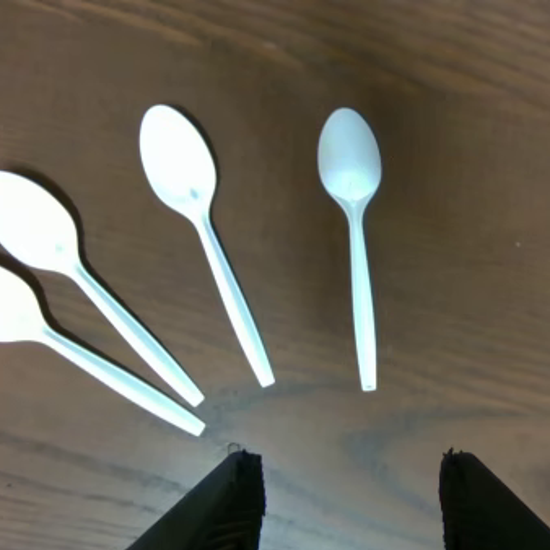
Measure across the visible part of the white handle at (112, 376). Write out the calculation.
Actual span ≈ 10.1 cm
Edges: (44, 335), (202, 430)
Apparent span = √((202 − 44)² + (430 − 335)²) = 184 px
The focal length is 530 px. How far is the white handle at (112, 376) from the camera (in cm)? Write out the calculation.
Depth = focal length × actual span / apparent span = 530 × 10.1 / 184 = 29.1 cm
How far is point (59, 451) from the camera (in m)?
0.288
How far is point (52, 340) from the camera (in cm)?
29.0
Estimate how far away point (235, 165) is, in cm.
31.3
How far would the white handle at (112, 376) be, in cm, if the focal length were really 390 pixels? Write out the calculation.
Depth = focal length × actual span / apparent span = 390 × 10.1 / 184 = 21.4 cm
